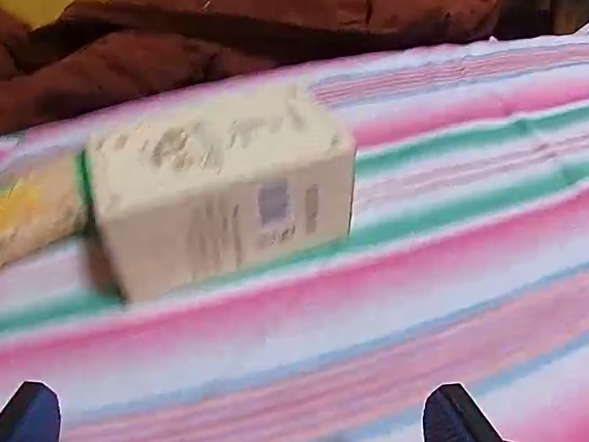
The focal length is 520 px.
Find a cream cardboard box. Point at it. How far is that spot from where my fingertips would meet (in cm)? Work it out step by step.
Where the fingertips would meet: pixel (243, 386), depth ≈ 12.9 cm
Cream cardboard box: pixel (207, 188), depth ≈ 17.4 cm
Ahead = object depth - fingertip depth = 17.4 - 12.9 = 4.5 cm
Right of the fingertips ≈ -1.2 cm
Down from the fingertips ≈ -5.5 cm
Straight-line distance = sqrt(ahead^2 + right^2 + down^2) = sqrt(4.5^2 + (-1.2)^2 + (-5.5)^2) = 7.2 cm
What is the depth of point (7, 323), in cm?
20.2
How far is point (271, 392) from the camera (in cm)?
16.9
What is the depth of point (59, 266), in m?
0.22
